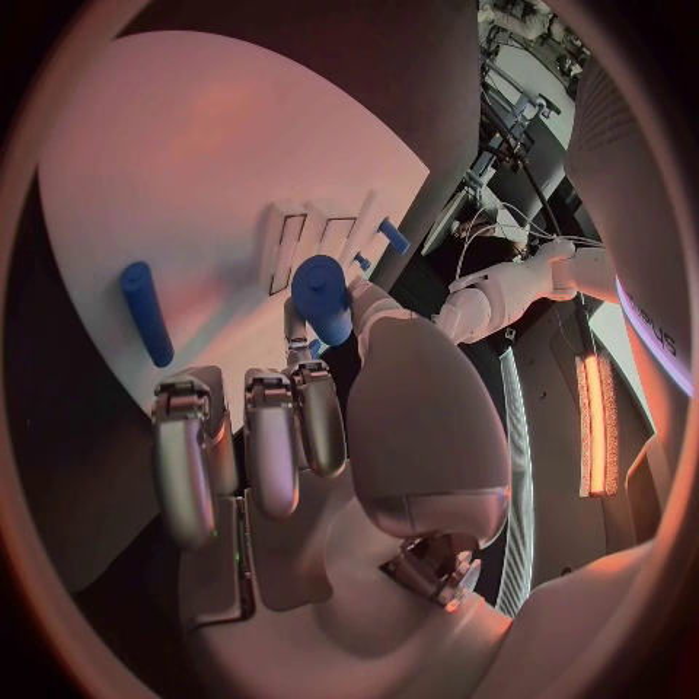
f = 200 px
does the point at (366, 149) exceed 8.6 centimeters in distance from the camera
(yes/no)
Yes.

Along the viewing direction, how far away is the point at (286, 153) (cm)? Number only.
8

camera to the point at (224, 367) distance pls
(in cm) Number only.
17

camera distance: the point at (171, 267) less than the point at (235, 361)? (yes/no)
Yes.

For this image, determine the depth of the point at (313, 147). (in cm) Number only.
9

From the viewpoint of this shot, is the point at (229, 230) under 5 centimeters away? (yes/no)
No.

